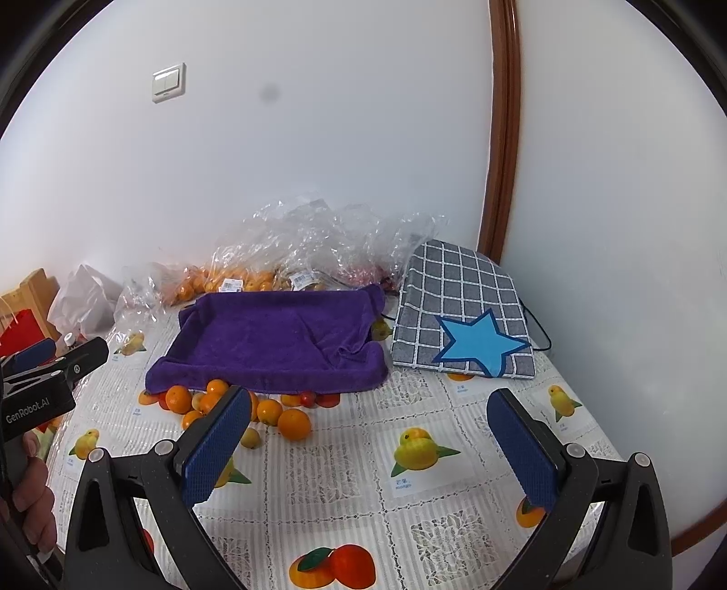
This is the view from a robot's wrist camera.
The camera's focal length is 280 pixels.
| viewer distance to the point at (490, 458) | 0.280 m. |
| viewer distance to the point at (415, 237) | 0.532 m. |
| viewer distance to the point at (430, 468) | 0.276 m. |
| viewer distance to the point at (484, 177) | 0.632 m. |
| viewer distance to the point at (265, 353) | 0.421 m. |
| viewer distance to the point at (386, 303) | 0.558 m. |
